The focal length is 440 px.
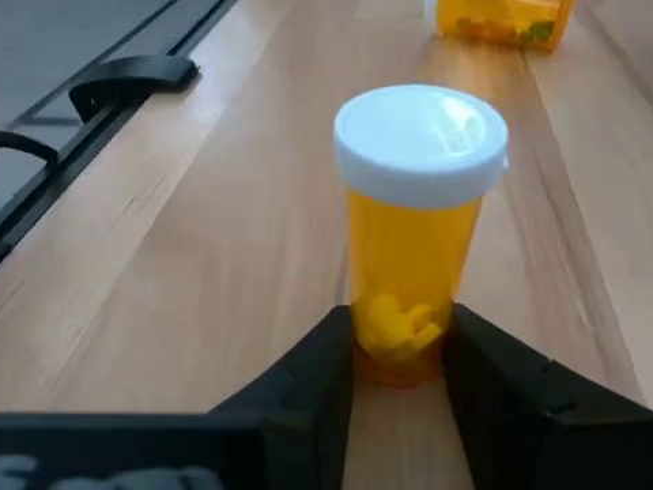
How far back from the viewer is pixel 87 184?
17.4cm

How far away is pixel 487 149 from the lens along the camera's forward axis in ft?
0.20

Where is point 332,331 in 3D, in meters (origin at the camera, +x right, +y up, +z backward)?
(0.001, -0.017, -0.089)

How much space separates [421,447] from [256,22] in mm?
272

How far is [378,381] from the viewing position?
4.05 inches

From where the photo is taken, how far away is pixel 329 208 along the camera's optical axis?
5.87 inches

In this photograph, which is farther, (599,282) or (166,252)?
(166,252)

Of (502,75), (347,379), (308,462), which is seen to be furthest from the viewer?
(502,75)

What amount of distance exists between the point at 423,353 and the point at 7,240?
0.477 feet

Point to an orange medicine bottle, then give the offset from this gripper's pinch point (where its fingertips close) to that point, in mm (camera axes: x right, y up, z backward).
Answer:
(418, 233), offset (-3, 21, 42)

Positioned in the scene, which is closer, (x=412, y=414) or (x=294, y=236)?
(x=412, y=414)

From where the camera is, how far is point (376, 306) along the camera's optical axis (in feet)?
0.28

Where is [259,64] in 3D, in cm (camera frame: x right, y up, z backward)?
(-3.5, 9.5, -23.5)

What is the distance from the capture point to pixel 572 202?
13.8 cm

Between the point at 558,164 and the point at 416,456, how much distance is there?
116 millimetres

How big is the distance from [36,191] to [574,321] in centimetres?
19.1

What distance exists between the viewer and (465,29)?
22.2 centimetres

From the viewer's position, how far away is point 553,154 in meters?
0.16
